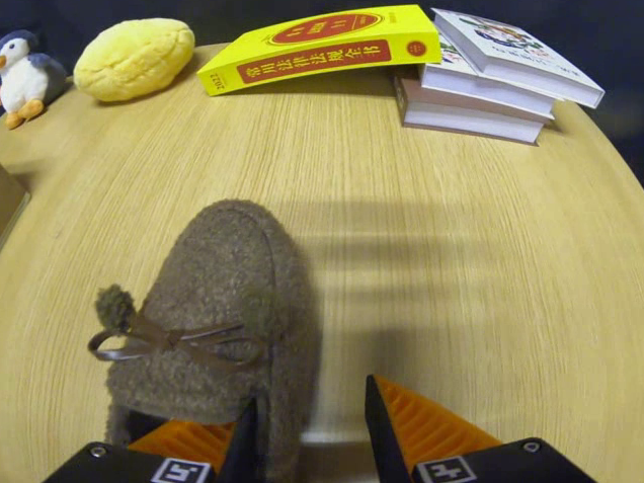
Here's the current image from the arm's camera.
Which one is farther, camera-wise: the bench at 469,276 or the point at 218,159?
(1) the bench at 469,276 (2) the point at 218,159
(2) the point at 218,159
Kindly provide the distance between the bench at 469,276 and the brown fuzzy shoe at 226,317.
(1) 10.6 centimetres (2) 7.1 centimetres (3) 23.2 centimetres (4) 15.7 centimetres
(4) 15.7 centimetres
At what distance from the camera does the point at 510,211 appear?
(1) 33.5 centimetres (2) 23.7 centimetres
(2) 23.7 centimetres
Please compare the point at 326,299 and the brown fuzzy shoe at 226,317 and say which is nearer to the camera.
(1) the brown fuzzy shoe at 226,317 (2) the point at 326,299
(1) the brown fuzzy shoe at 226,317
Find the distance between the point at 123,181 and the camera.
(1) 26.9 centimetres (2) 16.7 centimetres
(1) 26.9 centimetres
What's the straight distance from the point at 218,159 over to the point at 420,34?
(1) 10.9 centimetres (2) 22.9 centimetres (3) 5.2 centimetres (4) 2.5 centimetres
(2) 22.9 centimetres
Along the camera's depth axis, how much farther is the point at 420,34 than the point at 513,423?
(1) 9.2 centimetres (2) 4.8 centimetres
(1) 9.2 centimetres
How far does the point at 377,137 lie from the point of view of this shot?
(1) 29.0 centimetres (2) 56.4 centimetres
(1) 29.0 centimetres
